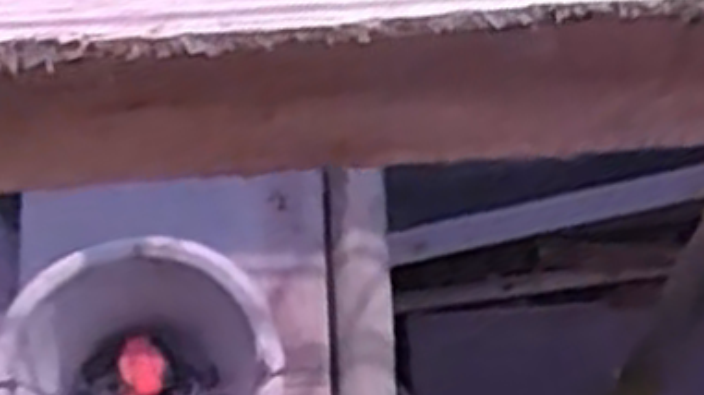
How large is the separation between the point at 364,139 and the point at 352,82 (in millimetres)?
27

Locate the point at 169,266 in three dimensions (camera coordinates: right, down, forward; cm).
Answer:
(-17.0, 6.5, 130.9)

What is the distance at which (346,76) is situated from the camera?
0.759 feet

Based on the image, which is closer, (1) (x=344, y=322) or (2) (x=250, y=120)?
(2) (x=250, y=120)

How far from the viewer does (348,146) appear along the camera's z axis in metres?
0.26

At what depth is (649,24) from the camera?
0.23 metres

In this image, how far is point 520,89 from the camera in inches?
9.49

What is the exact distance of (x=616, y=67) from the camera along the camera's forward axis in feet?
0.78

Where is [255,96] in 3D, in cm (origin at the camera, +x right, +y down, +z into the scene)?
(-1.6, -1.7, 23.7)

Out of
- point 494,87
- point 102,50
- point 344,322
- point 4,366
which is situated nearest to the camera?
point 102,50

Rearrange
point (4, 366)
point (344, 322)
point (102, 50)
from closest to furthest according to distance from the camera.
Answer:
1. point (102, 50)
2. point (4, 366)
3. point (344, 322)

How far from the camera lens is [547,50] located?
0.23 meters

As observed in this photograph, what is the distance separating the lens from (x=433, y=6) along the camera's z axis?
0.22m

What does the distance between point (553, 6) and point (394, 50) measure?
0.084 feet

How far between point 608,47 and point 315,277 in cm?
122.2

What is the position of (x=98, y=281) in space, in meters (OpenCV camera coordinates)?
(-0.234, 0.078, 1.300)

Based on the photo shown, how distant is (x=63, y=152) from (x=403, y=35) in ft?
0.24

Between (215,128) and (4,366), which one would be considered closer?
(215,128)

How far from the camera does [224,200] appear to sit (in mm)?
1488

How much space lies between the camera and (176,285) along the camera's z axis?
1.32 meters

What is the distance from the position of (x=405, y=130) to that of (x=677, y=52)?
0.167 ft

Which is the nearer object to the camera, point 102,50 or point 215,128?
point 102,50
